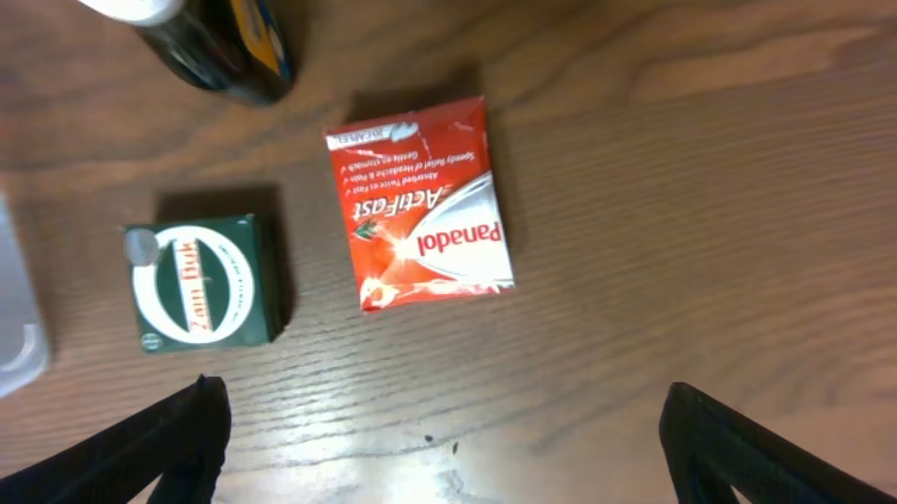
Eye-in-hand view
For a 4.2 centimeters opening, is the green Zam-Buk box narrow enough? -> no
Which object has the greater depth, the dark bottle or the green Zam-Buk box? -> The green Zam-Buk box is further.
